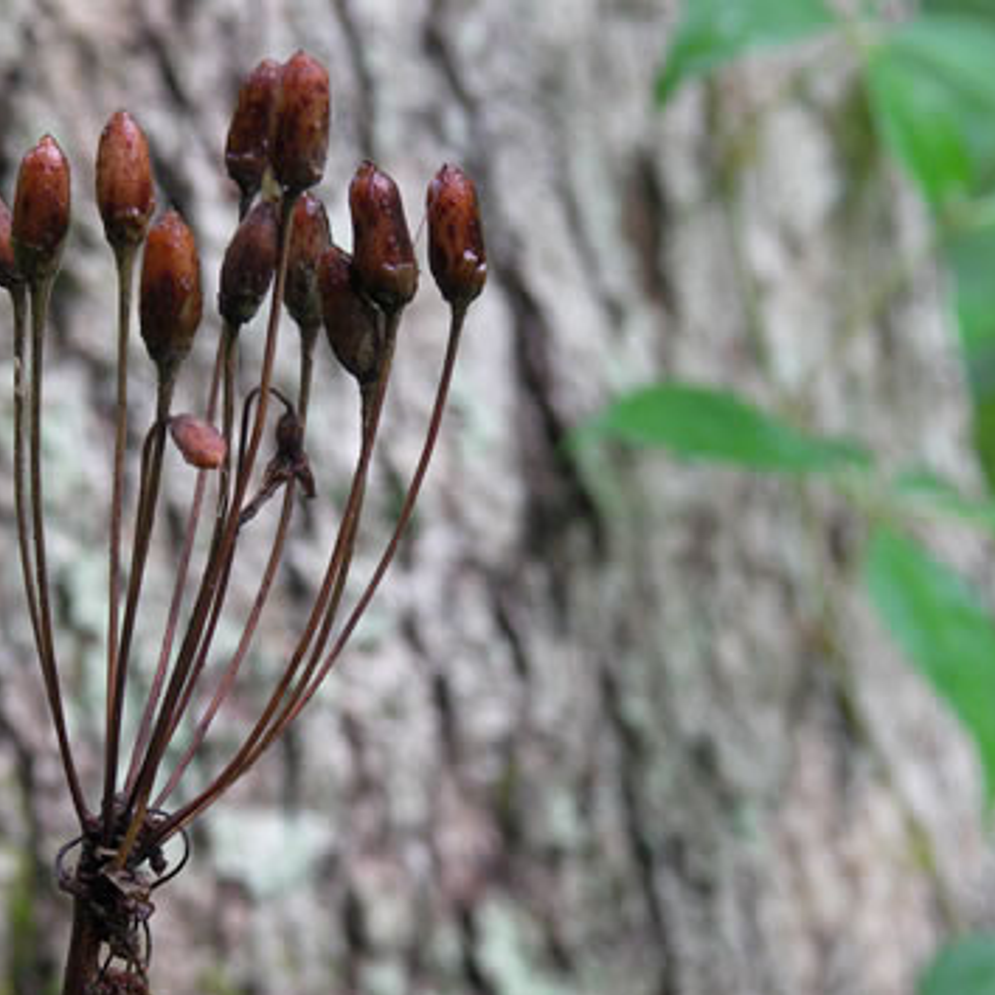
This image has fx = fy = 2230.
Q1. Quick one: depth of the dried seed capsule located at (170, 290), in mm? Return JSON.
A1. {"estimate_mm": 131}

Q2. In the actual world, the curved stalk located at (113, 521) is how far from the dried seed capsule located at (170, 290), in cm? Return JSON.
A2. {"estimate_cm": 1.4}

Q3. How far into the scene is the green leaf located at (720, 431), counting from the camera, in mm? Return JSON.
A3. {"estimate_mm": 245}

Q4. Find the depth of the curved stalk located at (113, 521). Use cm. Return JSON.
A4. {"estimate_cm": 13.1}

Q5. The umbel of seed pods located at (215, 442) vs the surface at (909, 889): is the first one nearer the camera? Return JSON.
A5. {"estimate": true}

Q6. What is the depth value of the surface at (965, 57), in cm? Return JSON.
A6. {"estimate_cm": 25.7}

